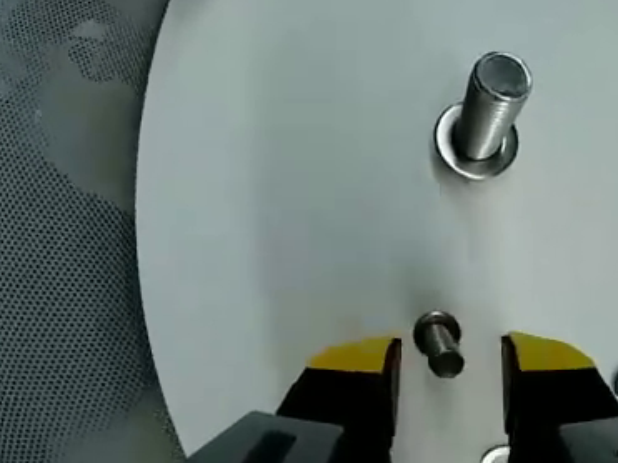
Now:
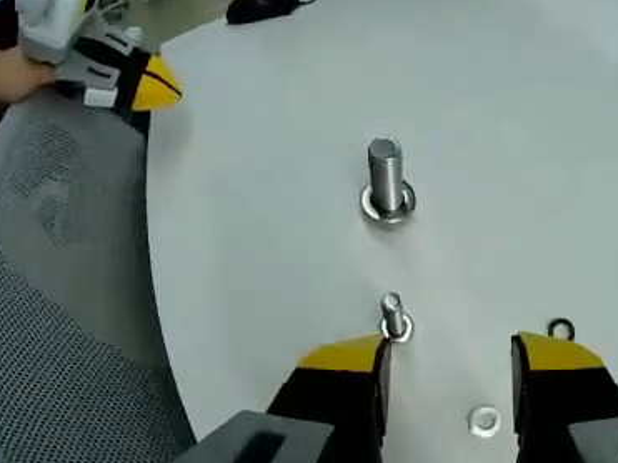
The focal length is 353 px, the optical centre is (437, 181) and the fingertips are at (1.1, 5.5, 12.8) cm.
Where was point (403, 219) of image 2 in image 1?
[490, 176]
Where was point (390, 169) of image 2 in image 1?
[502, 110]
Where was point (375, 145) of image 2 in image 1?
[488, 66]
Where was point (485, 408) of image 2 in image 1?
[499, 449]
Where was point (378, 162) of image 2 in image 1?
[486, 94]
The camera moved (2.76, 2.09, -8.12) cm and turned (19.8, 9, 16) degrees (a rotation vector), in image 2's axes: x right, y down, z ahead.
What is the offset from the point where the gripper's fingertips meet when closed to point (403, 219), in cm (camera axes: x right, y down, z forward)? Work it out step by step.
Match in image 1: (490, 176)
Lens distortion: small
With the camera's turn undone = (490, 176) rotated by (-19.8, -9, -16) degrees = (450, 293)
Parallax in y = 293 - 219 = 74 px
Pixels from centre = 293 - 181 = 112 px
Depth = (focal length * move down - pixels from centre * move ahead) / parallax = (353 * 2.09 - 112 * (-8.12)) / 74 = (737.77 - (-909.44)) / 74 = 1647.21 / 74 = 22.3 cm
Right of the camera = (x - centre x) * depth / focal length = (403 - 437) * 22.3 / 353 = -2.1 cm
Down from the camera = (y - centre y) * depth / focal length = (219 - 181) * 22.3 / 353 = 2.4 cm
From the fingertips = (right, down, depth) - fingertips = (-2.1, 2.4, 22.3) - (1.1, 5.5, 12.8) = (-3.2, -3.1, 9.5) cm
Would the fingertips close on that exact spot? no
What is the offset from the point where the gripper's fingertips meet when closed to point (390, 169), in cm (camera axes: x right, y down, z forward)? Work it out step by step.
Match in image 1: (502, 110)
Lens distortion: small
With the camera's turn undone = (502, 110) rotated by (-19.8, -9, -16) degrees = (441, 225)
Parallax in y = 225 - 169 = 56 px
Pixels from centre = 225 - 181 = 44 px
Depth = (focal length * move down - pixels from centre * move ahead) / parallax = (353 * 2.09 - 44 * (-8.12)) / 56 = (737.77 - (-357.28)) / 56 = 1095.05 / 56 = 19.6 cm
Right of the camera = (x - centre x) * depth / focal length = (390 - 437) * 19.6 / 353 = -2.6 cm
Down from the camera = (y - centre y) * depth / focal length = (169 - 181) * 19.6 / 353 = -0.7 cm
From the fingertips = (right, down, depth) - fingertips = (-2.6, -0.7, 19.6) - (1.1, 5.5, 12.8) = (-3.7, -6.2, 6.8) cm
Would the fingertips close on that exact spot? no
